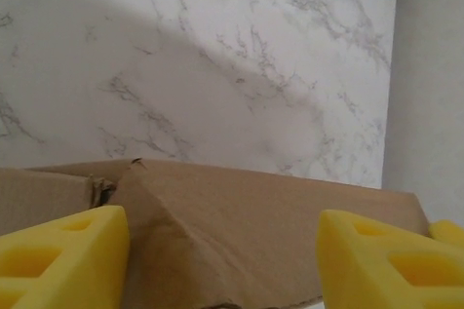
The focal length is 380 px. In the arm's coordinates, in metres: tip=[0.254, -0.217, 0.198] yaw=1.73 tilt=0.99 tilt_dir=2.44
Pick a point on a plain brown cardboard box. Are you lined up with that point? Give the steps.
Plain brown cardboard box: pixel (222, 261)
Going straight down, the gripper lands at: (193, 220)
Offset right in the image: about 0.004 m
Offset up in the image: about -0.010 m
Image right, in the arm's axes = (cos(yaw), sin(yaw)) = (cos(1.73), sin(1.73)) = (-0.159, 0.987)
Image up, in the arm's axes = (-sin(yaw), cos(yaw)) = (-0.987, -0.159)
Move = offset right * image right + offset up * image up = 0.004 * (-0.159, 0.987) + (-0.010) * (-0.987, -0.159) = (0.009, 0.006) m
Target = tip + move = (0.254, -0.217) + (0.009, 0.006) = (0.263, -0.211) m
Distance to move = sqrt(0.009^2 + 0.006^2) = 0.011 m
Lined up (within 0.02 m)? 0.011 < 0.02, so yes
